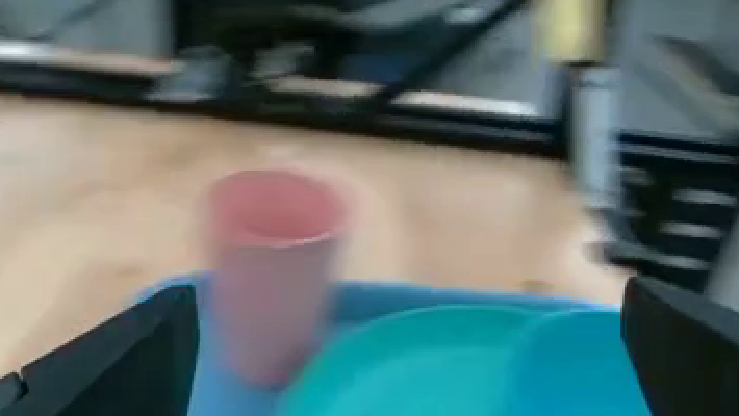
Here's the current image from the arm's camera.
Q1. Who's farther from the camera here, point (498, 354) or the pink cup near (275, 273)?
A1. point (498, 354)

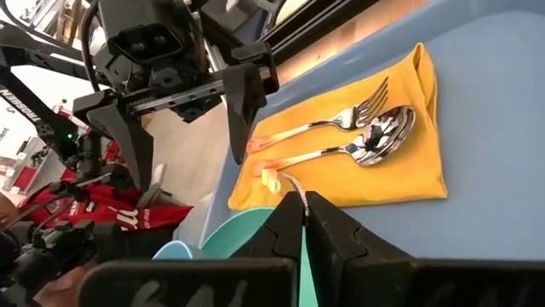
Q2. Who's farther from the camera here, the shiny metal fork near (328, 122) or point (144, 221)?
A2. point (144, 221)

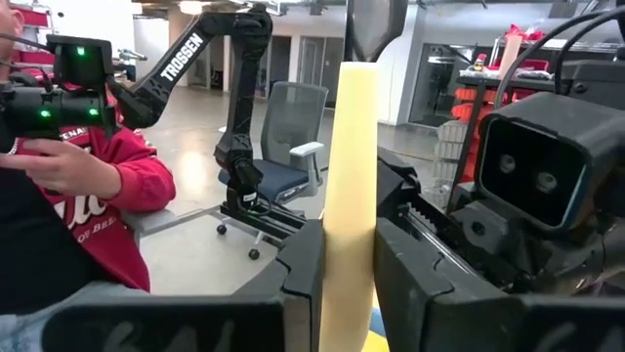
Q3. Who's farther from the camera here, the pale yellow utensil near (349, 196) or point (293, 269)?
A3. the pale yellow utensil near (349, 196)

